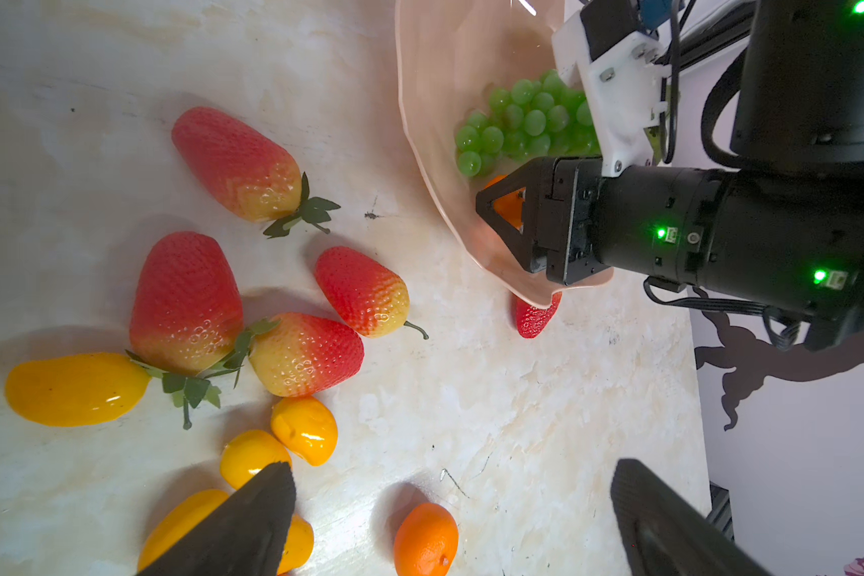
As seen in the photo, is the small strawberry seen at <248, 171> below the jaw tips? no
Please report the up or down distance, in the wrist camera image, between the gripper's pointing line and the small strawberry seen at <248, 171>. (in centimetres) 6.3 cm up
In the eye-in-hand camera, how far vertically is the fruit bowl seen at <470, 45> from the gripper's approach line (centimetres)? 13.0 cm up
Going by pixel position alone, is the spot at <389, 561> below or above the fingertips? below
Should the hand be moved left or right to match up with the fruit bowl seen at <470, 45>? right
